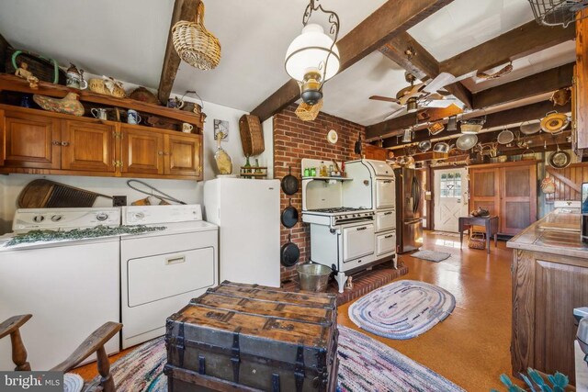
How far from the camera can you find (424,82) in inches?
88.1

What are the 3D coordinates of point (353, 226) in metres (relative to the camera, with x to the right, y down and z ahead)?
(0.77, 0.39, 2.94)

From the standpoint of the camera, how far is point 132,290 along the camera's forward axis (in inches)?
73.4

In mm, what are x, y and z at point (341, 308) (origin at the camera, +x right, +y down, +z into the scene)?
(529, 1264, 2533)

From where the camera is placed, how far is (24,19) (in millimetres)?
1616

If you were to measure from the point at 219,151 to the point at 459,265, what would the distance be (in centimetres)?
431

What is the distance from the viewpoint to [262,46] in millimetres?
1960

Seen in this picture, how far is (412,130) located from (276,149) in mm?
2482

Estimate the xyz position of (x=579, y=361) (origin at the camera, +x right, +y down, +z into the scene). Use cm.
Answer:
(94, 55, 75)

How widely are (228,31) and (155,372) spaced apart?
2.63 m

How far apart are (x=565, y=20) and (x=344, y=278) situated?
2.63 meters

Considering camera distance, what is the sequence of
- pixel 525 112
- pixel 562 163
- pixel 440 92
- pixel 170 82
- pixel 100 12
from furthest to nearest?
pixel 562 163 → pixel 525 112 → pixel 440 92 → pixel 170 82 → pixel 100 12

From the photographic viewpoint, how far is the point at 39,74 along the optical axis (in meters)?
1.90

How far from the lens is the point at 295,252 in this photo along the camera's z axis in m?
3.18

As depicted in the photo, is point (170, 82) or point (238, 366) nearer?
point (238, 366)

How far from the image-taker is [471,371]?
1613 millimetres

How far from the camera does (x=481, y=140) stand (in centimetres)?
501

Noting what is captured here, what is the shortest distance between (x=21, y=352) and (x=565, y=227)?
3943 millimetres

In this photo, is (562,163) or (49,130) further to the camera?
(562,163)

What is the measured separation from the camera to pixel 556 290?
134 centimetres

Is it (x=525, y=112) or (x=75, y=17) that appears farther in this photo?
(x=525, y=112)

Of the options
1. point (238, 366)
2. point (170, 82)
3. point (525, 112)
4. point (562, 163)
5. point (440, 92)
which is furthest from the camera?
point (562, 163)

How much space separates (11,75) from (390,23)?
2811mm
